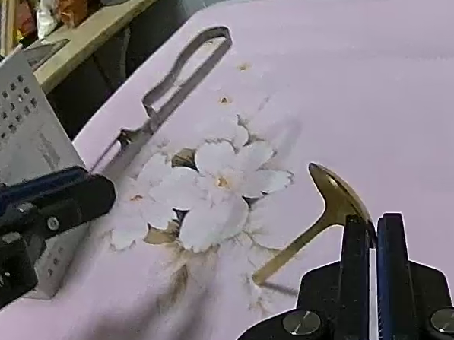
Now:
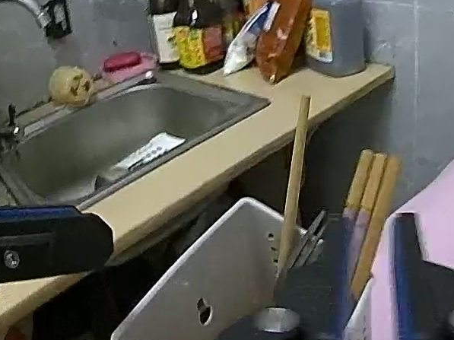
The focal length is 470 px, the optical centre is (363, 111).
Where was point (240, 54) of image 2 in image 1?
[46, 17]
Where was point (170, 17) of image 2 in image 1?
out of view
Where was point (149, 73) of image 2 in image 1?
out of view
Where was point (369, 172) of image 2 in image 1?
out of view
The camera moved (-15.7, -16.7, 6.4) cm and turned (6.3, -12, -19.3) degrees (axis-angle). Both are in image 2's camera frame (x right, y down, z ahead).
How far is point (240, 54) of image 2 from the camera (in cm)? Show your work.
In image 1: (46, 17)
Lens distortion: too large to triangulate
Depth by eye: about 86.9 cm
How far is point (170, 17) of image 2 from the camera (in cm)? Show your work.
In image 1: out of view, so can't triangulate
Depth by eye: about 86.5 cm
